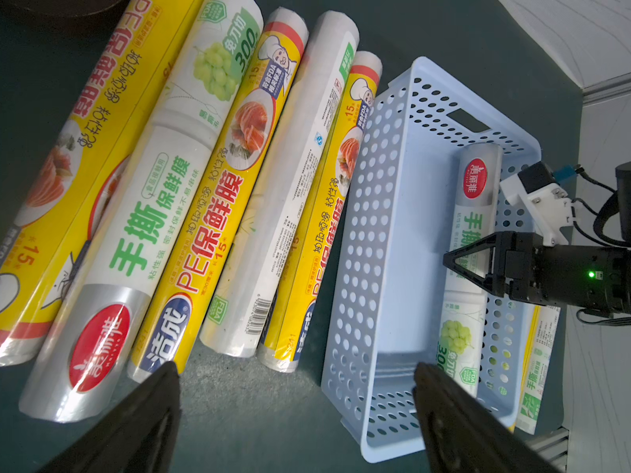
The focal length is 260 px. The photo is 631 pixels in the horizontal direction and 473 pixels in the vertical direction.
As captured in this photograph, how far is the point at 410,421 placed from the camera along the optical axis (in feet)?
0.998

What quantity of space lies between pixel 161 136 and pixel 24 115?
9.8 cm

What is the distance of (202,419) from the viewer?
239 millimetres

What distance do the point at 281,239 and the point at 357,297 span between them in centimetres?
10.6

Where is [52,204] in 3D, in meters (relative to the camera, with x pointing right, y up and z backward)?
(-0.158, 0.018, -0.150)

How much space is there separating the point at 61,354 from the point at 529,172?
0.443 metres

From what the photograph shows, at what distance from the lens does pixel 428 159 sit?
37.9cm

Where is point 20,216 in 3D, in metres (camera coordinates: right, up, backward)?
(-0.176, 0.011, -0.148)

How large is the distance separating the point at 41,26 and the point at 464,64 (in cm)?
50.9

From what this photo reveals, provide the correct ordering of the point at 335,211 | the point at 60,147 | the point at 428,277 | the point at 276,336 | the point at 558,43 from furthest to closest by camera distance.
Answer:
the point at 558,43
the point at 428,277
the point at 335,211
the point at 276,336
the point at 60,147

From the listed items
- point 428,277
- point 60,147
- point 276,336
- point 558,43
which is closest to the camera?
point 60,147

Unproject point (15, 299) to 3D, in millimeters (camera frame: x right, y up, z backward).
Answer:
(-173, -34, -144)

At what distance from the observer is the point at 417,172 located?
0.369 m

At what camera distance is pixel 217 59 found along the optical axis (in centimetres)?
19.0

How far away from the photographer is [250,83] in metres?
0.217

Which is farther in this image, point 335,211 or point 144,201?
point 335,211

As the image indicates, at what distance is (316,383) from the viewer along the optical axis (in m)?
0.302

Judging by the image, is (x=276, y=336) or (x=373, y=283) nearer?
(x=276, y=336)

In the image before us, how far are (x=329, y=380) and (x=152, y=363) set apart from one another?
0.183 metres

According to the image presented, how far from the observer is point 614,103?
622mm

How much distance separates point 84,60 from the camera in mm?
186

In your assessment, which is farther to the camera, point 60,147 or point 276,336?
point 276,336

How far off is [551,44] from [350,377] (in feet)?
2.395
